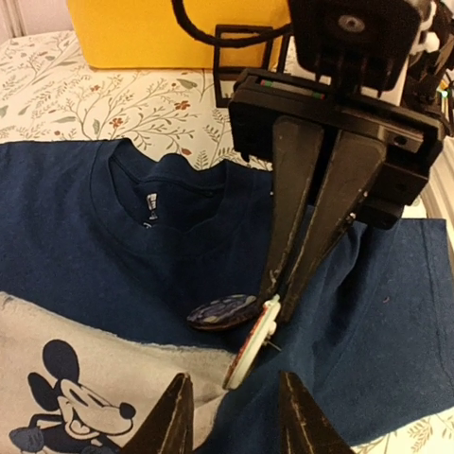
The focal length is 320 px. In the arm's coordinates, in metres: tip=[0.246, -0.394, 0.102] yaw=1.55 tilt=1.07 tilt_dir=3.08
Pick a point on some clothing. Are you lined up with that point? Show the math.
Clothing: at (104, 241)
Where the gripper would land if it went straight down: (234, 389)
Error right in the picture ≈ -0.092 m
Error up in the picture ≈ 0.108 m
Picture right, in the arm's axes = (cos(yaw), sin(yaw)) = (cos(1.55), sin(1.55)) = (0.021, 1.000)
Picture up, in the arm's axes = (-sin(yaw), cos(yaw)) = (-1.000, 0.021)
Move = error right × picture right + error up × picture up = -0.092 × (0.021, 1.000) + 0.108 × (-1.000, 0.021) = (-0.110, -0.090) m
Target = tip + move = (0.246, -0.394) + (-0.110, -0.090) = (0.136, -0.484) m
Length of the move = √((-0.110)² + (-0.090)²) = 0.142 m
Lined up (within 0.02 m)? 0.142 ≥ 0.02, so no
